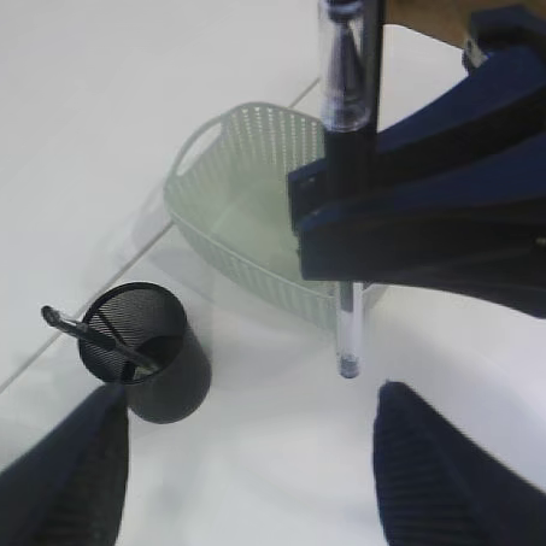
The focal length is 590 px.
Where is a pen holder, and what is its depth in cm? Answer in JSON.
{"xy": [150, 350], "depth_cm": 52.9}
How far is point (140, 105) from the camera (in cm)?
70.7
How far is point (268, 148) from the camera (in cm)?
59.6
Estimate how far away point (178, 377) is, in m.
0.44
